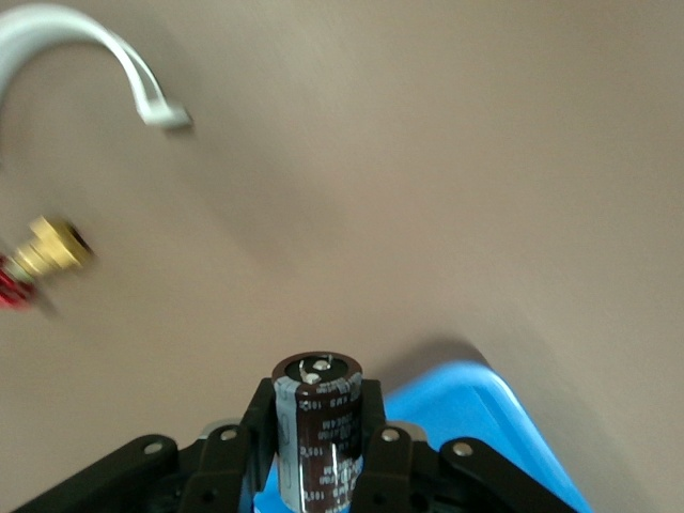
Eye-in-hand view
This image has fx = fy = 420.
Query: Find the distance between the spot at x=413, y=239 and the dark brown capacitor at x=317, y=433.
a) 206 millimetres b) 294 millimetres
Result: a) 206 millimetres
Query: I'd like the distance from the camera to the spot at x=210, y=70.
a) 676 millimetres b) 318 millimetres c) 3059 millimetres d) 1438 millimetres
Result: b) 318 millimetres
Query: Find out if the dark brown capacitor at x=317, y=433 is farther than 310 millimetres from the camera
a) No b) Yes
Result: a) No
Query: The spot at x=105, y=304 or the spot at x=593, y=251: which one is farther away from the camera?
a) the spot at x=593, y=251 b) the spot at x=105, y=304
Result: b) the spot at x=105, y=304
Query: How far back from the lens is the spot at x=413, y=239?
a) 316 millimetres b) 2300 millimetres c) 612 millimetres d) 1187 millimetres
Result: a) 316 millimetres
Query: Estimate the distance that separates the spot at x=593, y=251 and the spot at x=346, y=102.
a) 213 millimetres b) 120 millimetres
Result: a) 213 millimetres
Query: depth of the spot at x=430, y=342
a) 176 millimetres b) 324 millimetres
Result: b) 324 millimetres
